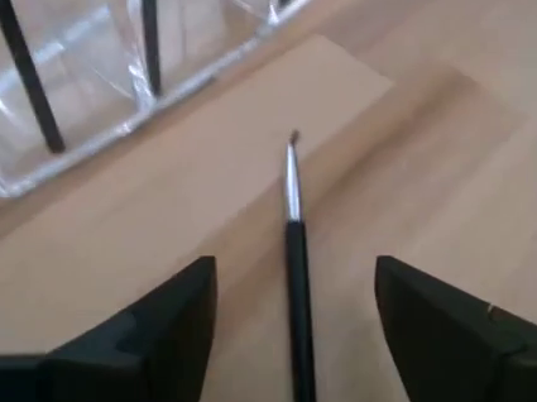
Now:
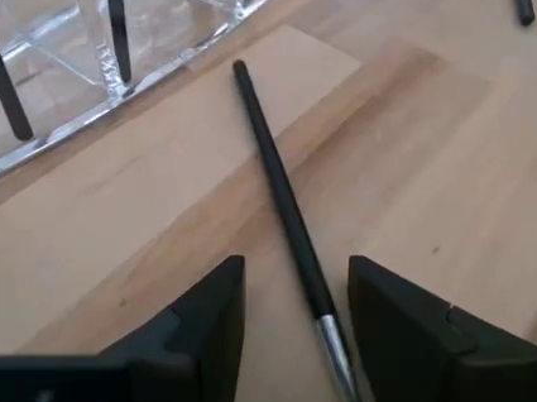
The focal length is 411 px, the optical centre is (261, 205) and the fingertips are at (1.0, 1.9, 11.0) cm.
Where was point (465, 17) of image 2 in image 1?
[506, 35]
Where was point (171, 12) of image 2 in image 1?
[203, 15]
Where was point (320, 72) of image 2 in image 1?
[351, 90]
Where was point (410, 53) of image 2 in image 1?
[445, 75]
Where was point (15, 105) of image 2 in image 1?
[47, 114]
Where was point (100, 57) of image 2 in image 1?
[130, 64]
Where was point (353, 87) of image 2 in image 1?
[383, 109]
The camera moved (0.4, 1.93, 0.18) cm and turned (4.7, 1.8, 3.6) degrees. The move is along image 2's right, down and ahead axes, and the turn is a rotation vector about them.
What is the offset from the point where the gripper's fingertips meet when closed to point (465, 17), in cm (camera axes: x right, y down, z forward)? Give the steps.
In image 1: (506, 35)
Lens distortion: small
Without the rotation = (506, 35) rotated by (-4.7, -1.8, -3.6) degrees = (472, 62)
Shift in y = 62 − 17 = 45 px
Pixels from centre = 62 − 205 = -143 px
Depth = (focal length × move down − pixels from centre × move ahead) ÷ shift = (411 × 1.93 − (-143) × 0.18) ÷ 45 = (793.23 − (-25.74)) ÷ 45 = 818.97 ÷ 45 = 18.2 cm
Right of the camera ≈ 9.2 cm
Down from the camera ≈ -8.5 cm
From the fingertips = (right, down, depth) − fingertips = (9.2, -8.5, 18.2) − (1.0, 1.9, 11.0) = (8.2, -10.4, 7.2) cm
Is that point where the fingertips would close? no
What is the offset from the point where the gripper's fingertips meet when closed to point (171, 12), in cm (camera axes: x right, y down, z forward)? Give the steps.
In image 1: (203, 15)
Lens distortion: small
Without the rotation = (203, 15) rotated by (-4.7, -1.8, -3.6) degrees = (181, 58)
Shift in y = 58 − 12 = 46 px
Pixels from centre = 58 − 205 = -147 px
Depth = (focal length × move down − pixels from centre × move ahead) ÷ shift = (411 × 1.93 − (-147) × 0.18) ÷ 46 = (793.23 − (-26.46)) ÷ 46 = 819.69 ÷ 46 = 17.8 cm
Right of the camera = (x − centre x) × depth ÷ focal length = (171 − 261) × 17.8 ÷ 411 = -3.9 cm
Down from the camera = (y − centre y) × depth ÷ focal length = (12 − 205) × 17.8 ÷ 411 = -8.4 cm
From the fingertips = (right, down, depth) − fingertips = (-3.9, -8.4, 17.8) − (1.0, 1.9, 11.0) = (-4.9, -10.3, 6.8) cm
Is that point where the fingertips would close? no
